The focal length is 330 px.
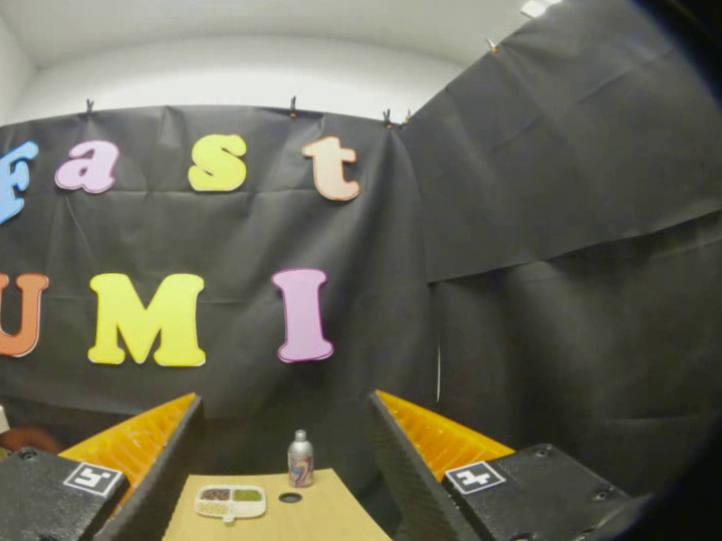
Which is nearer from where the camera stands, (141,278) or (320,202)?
(141,278)

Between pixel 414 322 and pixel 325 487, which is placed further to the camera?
pixel 414 322

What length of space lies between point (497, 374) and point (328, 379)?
580 millimetres

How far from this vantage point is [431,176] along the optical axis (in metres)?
1.303

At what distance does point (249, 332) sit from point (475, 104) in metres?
1.257

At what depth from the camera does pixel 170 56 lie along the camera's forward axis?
121.6cm

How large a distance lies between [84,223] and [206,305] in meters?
0.526

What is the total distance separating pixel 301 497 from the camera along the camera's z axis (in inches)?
26.91

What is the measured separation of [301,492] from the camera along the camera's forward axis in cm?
71.4

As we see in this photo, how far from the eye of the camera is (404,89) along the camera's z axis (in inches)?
72.08

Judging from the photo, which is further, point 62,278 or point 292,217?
point 292,217

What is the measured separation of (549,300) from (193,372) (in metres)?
1.111

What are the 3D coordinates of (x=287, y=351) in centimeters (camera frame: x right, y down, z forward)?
(-22.7, 29.8, 99.7)

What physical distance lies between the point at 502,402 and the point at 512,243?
575 mm

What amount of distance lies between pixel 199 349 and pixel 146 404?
28.4 cm

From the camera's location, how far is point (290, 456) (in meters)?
0.758

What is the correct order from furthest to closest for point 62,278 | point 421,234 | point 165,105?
point 421,234
point 165,105
point 62,278

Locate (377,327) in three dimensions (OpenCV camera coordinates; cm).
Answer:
(6.4, 23.3, 116.9)

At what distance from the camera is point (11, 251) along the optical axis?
1.895 ft

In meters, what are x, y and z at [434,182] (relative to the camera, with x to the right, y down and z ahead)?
(0.317, -0.405, 1.283)

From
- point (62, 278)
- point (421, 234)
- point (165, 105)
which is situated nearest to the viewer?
point (62, 278)

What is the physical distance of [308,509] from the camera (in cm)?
62.3

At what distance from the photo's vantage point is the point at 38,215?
65.0 centimetres
